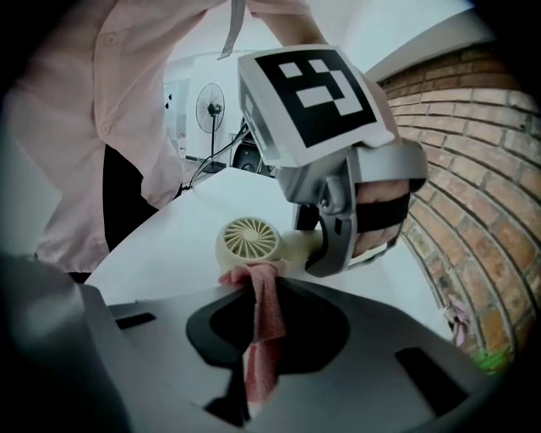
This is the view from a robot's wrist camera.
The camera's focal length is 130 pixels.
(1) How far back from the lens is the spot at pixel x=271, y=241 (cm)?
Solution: Estimated at 12.1 centimetres.
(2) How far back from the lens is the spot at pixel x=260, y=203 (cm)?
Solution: About 27.0 centimetres.
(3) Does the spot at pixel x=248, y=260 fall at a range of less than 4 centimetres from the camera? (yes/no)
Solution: no
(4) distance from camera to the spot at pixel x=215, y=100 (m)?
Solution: 1.431 metres or so.
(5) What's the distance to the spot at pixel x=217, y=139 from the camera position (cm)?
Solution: I'd say 175.3 centimetres.
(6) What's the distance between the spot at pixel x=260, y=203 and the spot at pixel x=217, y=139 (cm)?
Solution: Around 202.7 centimetres.
